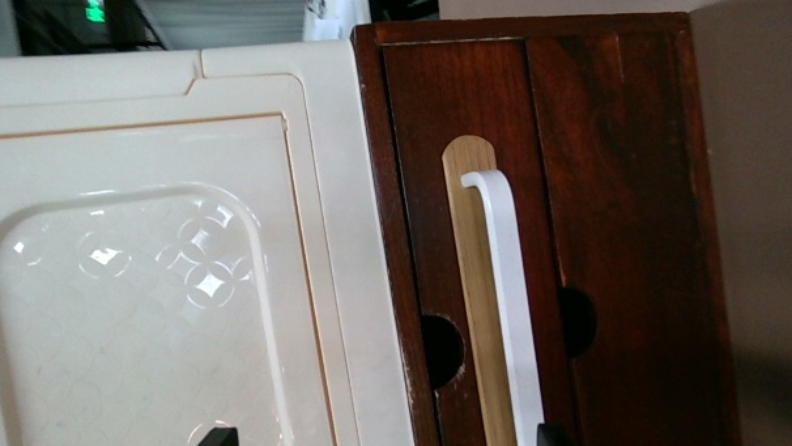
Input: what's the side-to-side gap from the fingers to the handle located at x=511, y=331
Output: 55 millimetres to the right
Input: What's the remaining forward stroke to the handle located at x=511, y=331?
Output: 79 millimetres
